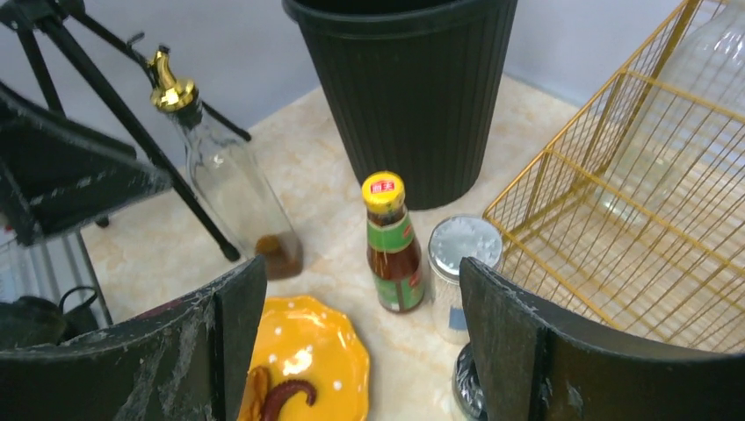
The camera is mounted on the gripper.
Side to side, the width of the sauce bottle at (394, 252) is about 42 mm.
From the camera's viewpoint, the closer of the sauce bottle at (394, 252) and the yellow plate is the sauce bottle.
